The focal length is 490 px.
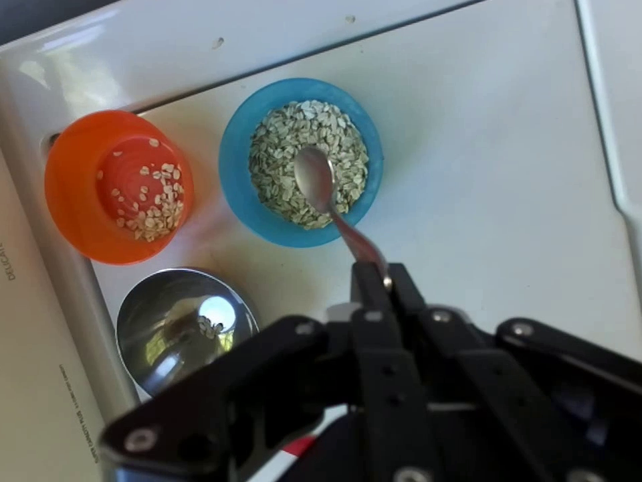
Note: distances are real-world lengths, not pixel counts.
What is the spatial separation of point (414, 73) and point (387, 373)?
12.64 inches

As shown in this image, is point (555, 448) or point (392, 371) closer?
point (555, 448)

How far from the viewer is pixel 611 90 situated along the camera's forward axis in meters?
0.36

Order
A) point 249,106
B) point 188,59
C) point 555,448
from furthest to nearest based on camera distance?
point 188,59 → point 249,106 → point 555,448

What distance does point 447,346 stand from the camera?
0.12 m

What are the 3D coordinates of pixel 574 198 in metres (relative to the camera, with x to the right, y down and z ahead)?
(0.186, -0.031, 0.377)

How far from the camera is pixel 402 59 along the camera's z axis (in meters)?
0.37

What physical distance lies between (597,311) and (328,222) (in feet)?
0.71

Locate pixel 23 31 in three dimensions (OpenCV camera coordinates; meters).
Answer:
(-0.322, -0.227, 0.513)

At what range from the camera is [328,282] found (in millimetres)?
411

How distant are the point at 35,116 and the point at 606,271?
1.580 feet

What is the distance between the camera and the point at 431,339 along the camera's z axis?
0.404 feet

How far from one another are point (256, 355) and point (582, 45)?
357mm

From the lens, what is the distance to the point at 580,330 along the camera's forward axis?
0.40 m

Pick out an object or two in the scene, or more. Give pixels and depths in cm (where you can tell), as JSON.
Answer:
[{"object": "orange bowl", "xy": [77, 173], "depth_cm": 39.7}, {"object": "blue bowl", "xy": [234, 164], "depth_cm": 36.5}, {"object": "silver bowl", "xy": [144, 322], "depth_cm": 37.9}, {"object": "silver spoon", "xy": [313, 177]}]

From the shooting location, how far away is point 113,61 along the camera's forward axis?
1.304 ft

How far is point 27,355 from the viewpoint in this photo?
393 mm

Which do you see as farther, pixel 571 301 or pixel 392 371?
pixel 571 301
